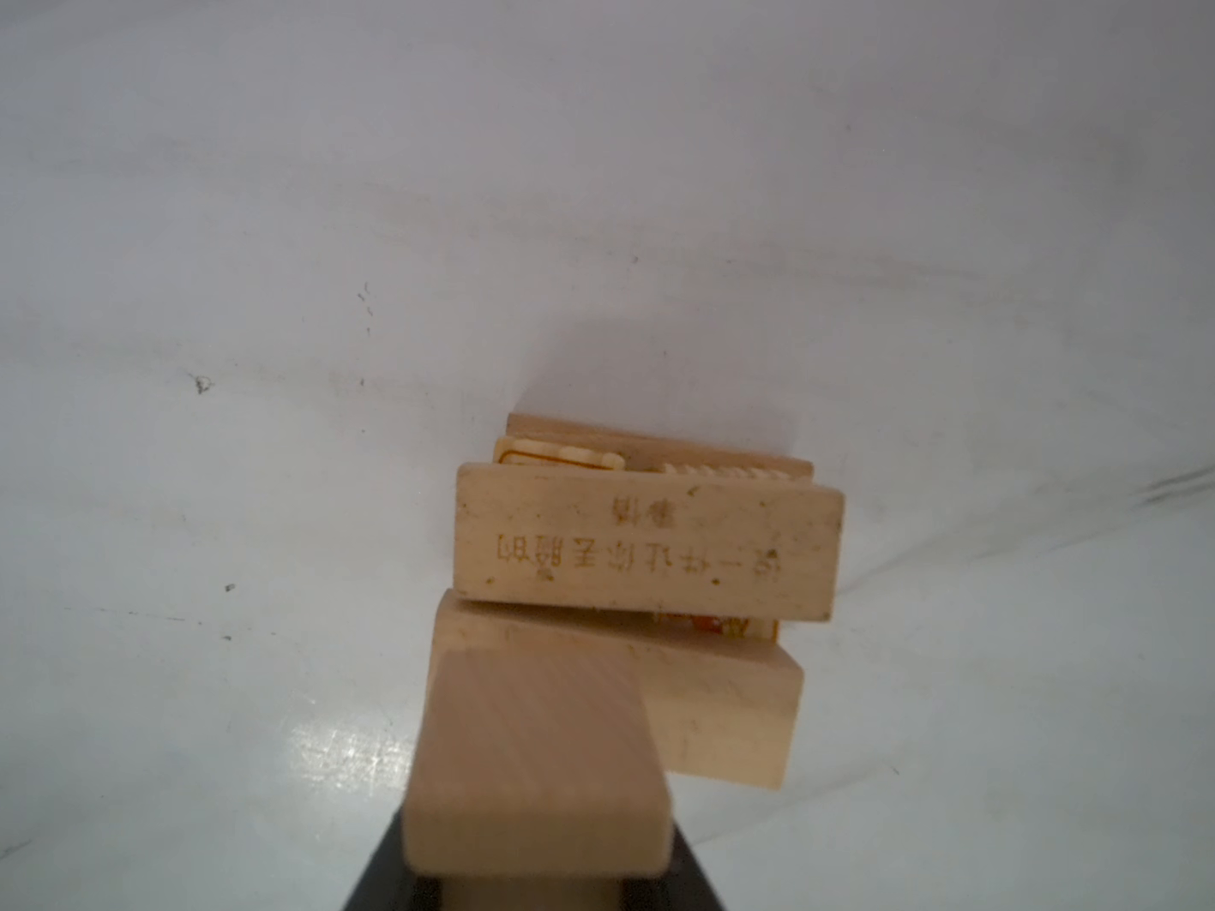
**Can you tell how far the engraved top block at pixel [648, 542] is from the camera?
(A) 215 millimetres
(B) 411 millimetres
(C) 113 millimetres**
C

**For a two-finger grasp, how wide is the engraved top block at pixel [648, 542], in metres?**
0.026 metres

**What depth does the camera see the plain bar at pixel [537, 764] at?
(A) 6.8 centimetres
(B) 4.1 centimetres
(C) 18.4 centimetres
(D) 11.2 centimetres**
A

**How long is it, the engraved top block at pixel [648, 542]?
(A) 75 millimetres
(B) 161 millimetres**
A

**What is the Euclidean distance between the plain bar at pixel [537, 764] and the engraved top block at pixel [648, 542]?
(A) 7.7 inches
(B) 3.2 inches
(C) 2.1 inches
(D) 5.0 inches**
C

